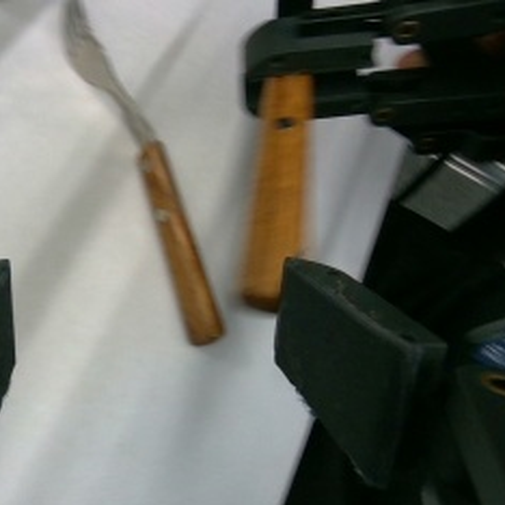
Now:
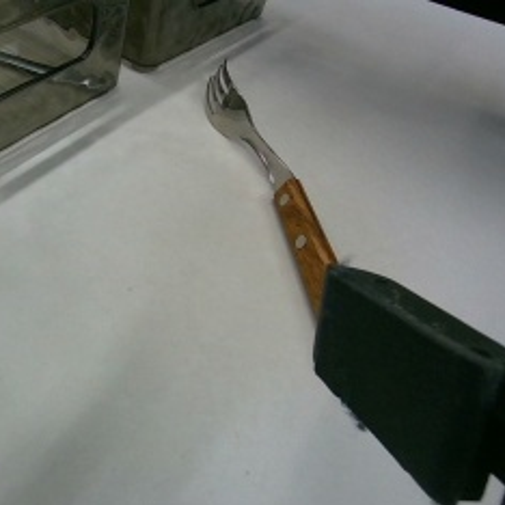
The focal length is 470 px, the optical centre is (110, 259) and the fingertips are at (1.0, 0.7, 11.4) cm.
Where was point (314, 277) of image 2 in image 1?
[175, 251]
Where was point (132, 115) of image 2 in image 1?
out of view
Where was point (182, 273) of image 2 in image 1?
[54, 265]
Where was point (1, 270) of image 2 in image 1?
out of view
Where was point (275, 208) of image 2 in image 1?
[140, 172]
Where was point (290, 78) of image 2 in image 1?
out of view
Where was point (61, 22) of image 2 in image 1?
out of view
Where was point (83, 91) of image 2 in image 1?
out of view
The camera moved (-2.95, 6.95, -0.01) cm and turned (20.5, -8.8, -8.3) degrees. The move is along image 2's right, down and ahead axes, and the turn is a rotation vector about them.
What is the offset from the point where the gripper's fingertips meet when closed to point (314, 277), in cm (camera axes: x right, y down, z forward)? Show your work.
In image 1: (175, 251)
Lens distortion: small
Corrected for the turn = (175, 251) rotated by (-20.5, 8.8, 8.3) degrees = (246, 445)
Disparity in y = 445 - 277 = 168 px
Pixels from centre = 445 - 259 = 186 px
Depth = (focal length * move down - pixels from centre * move ahead) / disparity = (470 * 6.95 - 186 * (-0.01)) / 168 = (3266.5 - (-1.86)) / 168 = 3268.36 / 168 = 19.5 cm
Right of the camera = (x - centre x) * depth / focal length = (314 - 110) * 19.5 / 470 = 8.5 cm
Down from the camera = (y - centre y) * depth / focal length = (277 - 259) * 19.5 / 470 = 0.7 cm
Offset = (right, down, depth) - fingertips = (8.5, 0.7, 19.5) - (1.0, 0.7, 11.4) = (7.5, 0.0, 8.1) cm
Is that point where the fingertips would close? no
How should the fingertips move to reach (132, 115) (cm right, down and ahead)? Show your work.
In image 1: out of view, so can't triangulate
Estimated depth ~ 26.5 cm
Right of the camera = (x - centre x) * depth / focal length = (132 - 110) * 26.5 / 470 = 1.2 cm
Down from the camera = (y - centre y) * depth / focal length = (115 - 259) * 26.5 / 470 = -8.1 cm
Offset = (right, down, depth) - fingertips = (1.2, -8.1, 26.5) - (1.0, 0.7, 11.4) = (0.2, -8.8, 15.1) cm
Is that point where the fingertips would close? no
